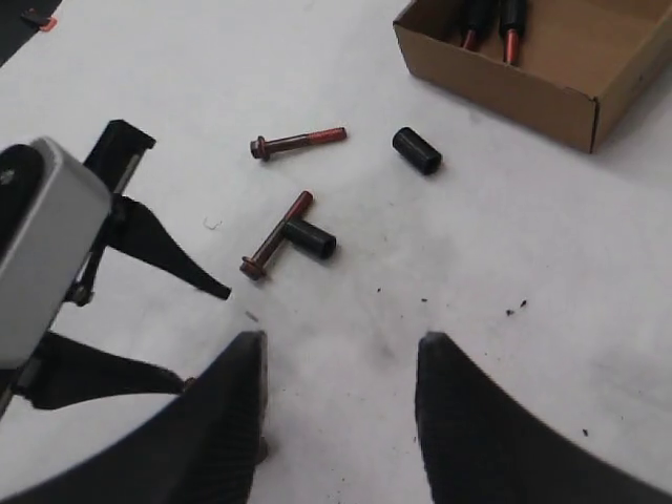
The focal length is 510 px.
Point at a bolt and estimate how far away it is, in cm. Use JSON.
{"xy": [263, 147], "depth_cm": 39.5}
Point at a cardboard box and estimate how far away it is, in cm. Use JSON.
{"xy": [591, 53], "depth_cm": 35.3}
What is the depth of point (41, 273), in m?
0.15
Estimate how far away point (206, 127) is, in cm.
44.4
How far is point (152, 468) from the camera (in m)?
0.07
